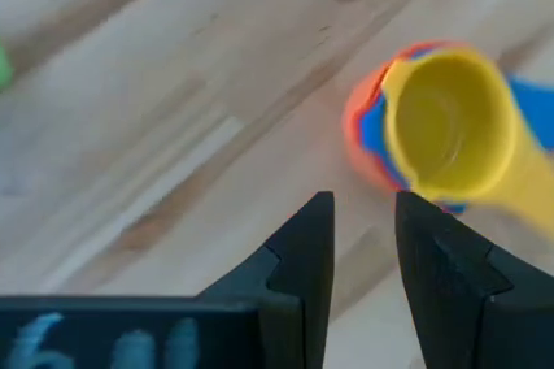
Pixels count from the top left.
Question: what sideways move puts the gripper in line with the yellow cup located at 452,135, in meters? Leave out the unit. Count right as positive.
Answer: 0.06

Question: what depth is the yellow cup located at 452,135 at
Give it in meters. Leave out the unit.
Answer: 0.24

